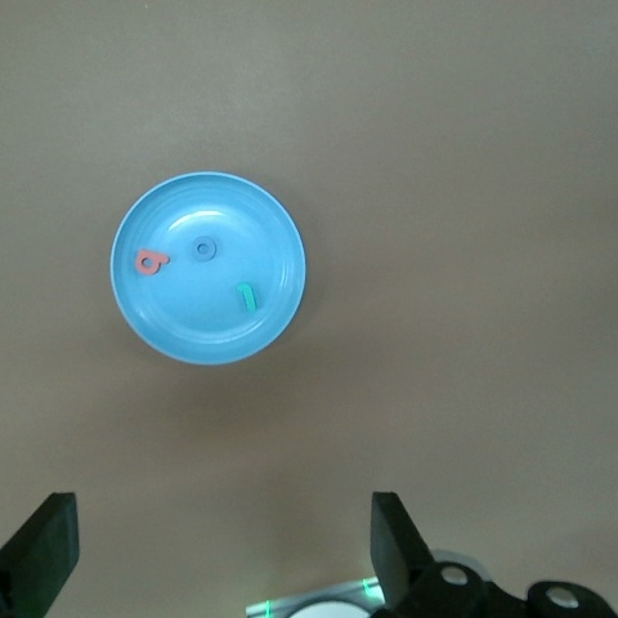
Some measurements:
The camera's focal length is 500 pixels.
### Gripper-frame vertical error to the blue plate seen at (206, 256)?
Go 3.6 in up.

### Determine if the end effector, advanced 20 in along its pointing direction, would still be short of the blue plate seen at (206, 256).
no

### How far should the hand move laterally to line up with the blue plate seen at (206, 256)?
Roughly 1.7 in to the left.

